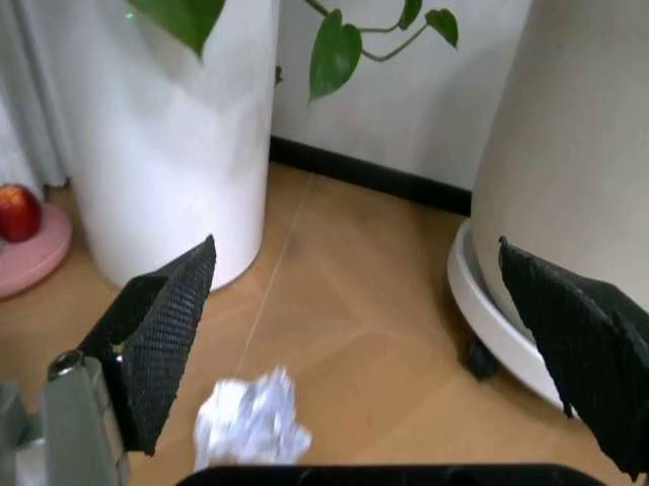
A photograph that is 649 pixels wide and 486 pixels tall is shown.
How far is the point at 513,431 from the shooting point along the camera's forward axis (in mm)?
551

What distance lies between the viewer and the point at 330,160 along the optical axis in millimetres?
1019

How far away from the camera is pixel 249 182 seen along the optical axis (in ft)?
2.115

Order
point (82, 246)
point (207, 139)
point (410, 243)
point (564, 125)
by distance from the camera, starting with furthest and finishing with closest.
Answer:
point (410, 243)
point (82, 246)
point (207, 139)
point (564, 125)

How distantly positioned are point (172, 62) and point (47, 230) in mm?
436

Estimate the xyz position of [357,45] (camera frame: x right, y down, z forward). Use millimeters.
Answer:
(51, -208, 453)

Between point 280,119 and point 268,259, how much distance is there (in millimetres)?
423

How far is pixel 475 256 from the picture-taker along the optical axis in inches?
25.00

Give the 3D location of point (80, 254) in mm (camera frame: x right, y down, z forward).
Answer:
(-477, 13, 653)

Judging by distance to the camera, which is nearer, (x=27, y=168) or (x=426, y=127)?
(x=27, y=168)

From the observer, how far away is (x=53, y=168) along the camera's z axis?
75.4 cm

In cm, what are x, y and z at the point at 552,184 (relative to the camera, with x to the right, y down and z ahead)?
(31.8, -6.3, 44.7)

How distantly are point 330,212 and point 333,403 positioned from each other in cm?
45.1

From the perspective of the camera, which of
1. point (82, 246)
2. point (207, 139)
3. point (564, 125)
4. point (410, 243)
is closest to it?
point (564, 125)

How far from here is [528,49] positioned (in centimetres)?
47.0

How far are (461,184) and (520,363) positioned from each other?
534 millimetres

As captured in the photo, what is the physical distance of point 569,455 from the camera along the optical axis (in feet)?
1.764

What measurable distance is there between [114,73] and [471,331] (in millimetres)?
718

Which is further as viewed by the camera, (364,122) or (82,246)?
(364,122)

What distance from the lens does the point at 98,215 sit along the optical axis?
58.4 centimetres

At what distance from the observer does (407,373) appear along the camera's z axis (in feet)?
1.954

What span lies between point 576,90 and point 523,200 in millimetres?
124

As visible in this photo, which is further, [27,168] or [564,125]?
[27,168]
